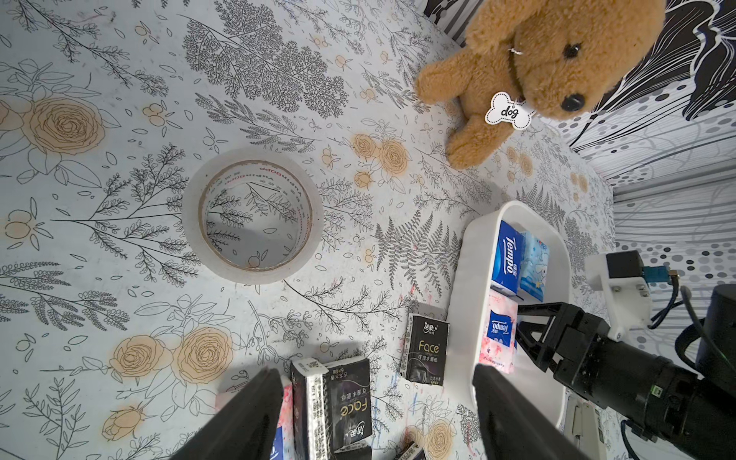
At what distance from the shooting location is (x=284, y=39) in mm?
273

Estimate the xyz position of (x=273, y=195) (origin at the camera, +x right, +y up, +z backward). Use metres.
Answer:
(-0.093, 0.032, -0.245)

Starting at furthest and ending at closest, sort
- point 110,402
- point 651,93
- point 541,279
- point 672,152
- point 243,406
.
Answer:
1. point 672,152
2. point 651,93
3. point 541,279
4. point 110,402
5. point 243,406

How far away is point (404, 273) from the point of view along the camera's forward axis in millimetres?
306

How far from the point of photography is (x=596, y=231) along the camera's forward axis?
575 millimetres

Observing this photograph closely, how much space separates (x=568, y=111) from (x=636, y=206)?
0.624 m

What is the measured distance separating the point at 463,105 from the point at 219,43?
305mm

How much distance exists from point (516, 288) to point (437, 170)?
0.170 metres

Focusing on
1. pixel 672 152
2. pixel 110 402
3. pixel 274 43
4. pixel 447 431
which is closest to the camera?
pixel 110 402

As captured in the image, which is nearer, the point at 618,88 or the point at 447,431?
the point at 447,431

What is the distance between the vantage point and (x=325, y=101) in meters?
0.286

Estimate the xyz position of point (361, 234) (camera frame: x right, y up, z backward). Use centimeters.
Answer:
(-1.2, -0.4, -28.5)

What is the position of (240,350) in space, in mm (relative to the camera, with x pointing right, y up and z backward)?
(-109, -92, -214)

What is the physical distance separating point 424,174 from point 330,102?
144mm

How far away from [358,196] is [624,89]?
1.695ft

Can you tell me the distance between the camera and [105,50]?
0.199m

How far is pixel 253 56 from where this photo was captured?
0.834 feet

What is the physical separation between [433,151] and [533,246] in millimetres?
172

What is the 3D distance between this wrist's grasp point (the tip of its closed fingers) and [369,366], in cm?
16.7

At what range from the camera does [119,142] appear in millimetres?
195

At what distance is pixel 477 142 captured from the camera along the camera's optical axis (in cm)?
34.3

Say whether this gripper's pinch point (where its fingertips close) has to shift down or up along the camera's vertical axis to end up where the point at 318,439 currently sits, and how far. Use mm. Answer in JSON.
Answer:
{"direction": "down", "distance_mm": 92}

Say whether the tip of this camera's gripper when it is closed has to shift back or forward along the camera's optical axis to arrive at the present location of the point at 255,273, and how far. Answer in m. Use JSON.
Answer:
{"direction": "forward", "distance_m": 0.093}

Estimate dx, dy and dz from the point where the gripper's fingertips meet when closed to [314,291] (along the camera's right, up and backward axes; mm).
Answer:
(-56, -4, -156)

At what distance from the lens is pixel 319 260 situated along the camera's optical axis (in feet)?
0.845

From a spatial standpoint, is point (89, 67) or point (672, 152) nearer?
point (89, 67)

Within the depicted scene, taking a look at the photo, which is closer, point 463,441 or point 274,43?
point 274,43
